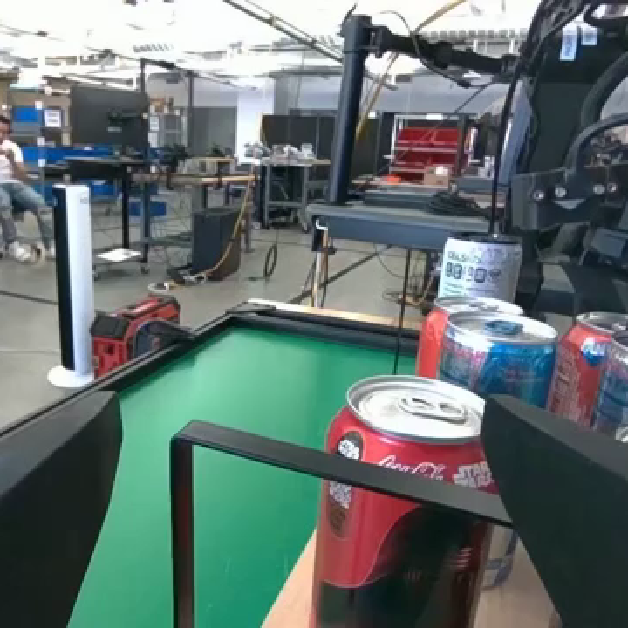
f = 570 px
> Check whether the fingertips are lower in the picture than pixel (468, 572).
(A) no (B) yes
(A)
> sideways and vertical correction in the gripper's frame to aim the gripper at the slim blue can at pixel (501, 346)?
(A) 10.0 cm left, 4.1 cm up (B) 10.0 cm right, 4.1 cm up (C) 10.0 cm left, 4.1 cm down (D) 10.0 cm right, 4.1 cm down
(D)
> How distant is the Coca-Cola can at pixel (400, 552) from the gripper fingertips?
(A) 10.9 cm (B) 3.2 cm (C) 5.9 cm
(A)
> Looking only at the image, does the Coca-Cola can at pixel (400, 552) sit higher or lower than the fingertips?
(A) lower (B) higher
(A)
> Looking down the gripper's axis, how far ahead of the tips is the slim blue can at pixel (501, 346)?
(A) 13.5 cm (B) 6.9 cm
(A)
